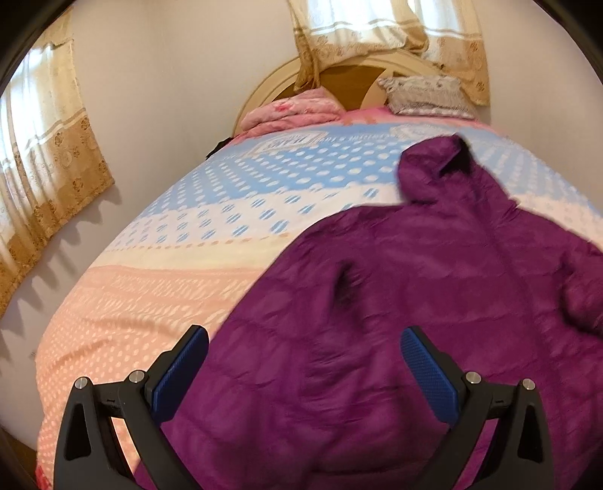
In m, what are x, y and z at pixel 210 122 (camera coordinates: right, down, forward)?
(-0.763, -1.135, 1.571)

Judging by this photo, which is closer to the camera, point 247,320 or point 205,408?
point 205,408

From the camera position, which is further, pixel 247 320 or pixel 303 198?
pixel 303 198

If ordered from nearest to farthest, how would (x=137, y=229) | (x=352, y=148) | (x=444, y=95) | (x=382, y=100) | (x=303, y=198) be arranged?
(x=303, y=198), (x=137, y=229), (x=352, y=148), (x=444, y=95), (x=382, y=100)

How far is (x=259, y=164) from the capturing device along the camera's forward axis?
2.083 ft

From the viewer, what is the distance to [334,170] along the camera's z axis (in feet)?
1.578

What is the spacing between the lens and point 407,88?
3.184 ft

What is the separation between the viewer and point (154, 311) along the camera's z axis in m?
0.266

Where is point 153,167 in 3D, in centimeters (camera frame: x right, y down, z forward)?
(-111.4, -69.1, 137.7)

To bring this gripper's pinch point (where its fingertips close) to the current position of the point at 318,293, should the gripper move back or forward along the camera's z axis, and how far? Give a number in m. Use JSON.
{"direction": "forward", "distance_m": 0.055}

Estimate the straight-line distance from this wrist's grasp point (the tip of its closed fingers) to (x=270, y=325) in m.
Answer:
0.077

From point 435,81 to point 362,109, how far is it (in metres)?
0.539

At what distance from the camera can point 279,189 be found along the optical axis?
1.509 ft

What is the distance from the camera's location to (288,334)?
18.4 centimetres

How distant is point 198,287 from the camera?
11.33 inches

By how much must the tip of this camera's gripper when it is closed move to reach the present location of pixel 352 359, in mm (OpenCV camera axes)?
(34, 33, 15)

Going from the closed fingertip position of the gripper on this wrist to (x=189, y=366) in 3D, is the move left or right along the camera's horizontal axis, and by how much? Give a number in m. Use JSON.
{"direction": "left", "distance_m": 0.048}

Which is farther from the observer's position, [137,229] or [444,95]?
[444,95]

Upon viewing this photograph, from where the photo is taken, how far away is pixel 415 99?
3.130ft

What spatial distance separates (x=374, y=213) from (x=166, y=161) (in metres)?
1.818

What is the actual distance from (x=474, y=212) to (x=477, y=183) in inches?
3.68

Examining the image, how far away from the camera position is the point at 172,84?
1308 mm

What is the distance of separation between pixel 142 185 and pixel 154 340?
157.4 centimetres

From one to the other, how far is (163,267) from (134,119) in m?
1.576

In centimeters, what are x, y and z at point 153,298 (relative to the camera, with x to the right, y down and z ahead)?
(-22.0, 5.6, 28.8)

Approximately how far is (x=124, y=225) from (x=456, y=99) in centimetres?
222.5

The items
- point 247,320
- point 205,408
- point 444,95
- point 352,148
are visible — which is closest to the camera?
point 205,408
